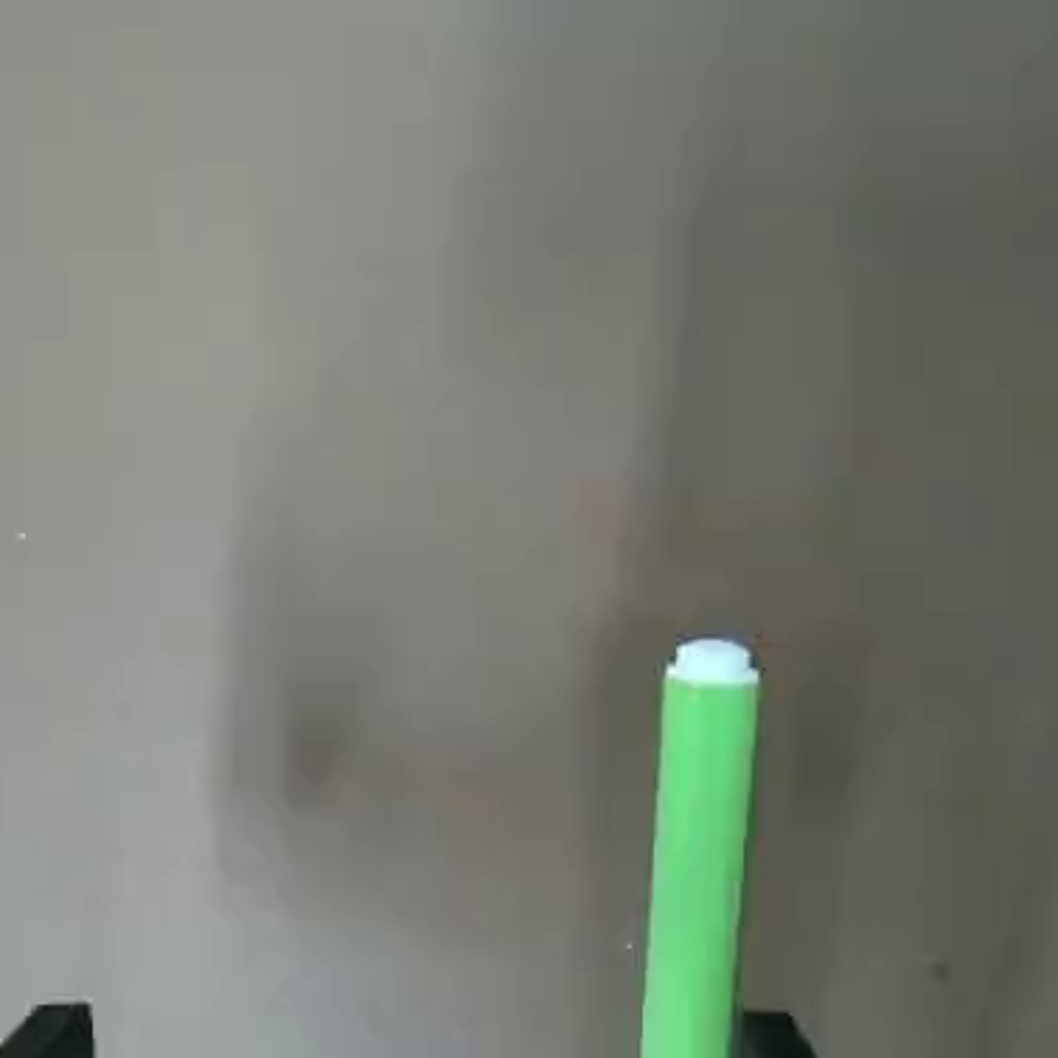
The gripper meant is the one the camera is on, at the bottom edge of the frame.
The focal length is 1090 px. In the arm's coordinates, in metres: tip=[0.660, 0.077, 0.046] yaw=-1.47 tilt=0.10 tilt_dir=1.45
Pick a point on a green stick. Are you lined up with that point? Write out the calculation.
Green stick: pixel (708, 691)
Going straight down, the gripper lands at: (460, 926)
Gap right in the picture: about 0.043 m
Gap up in the picture: about 0.045 m
Picture right, in the arm's axes = (cos(yaw), sin(yaw)) = (cos(-1.47), sin(-1.47)) = (0.101, -0.995)
Picture up, in the arm's axes = (-sin(yaw), cos(yaw)) = (0.995, 0.101)
Move = gap right * picture right + gap up * picture up = 0.043 * (0.101, -0.995) + 0.045 * (0.995, 0.101) = (0.049, -0.038) m
Target = tip + move = (0.660, 0.077) + (0.049, -0.038) = (0.709, 0.039) m
Length of the move = sqrt(0.049^2 + (-0.038)^2) = 0.062 m
Lined up (within 0.02 m)? 0.062 >= 0.02, so no
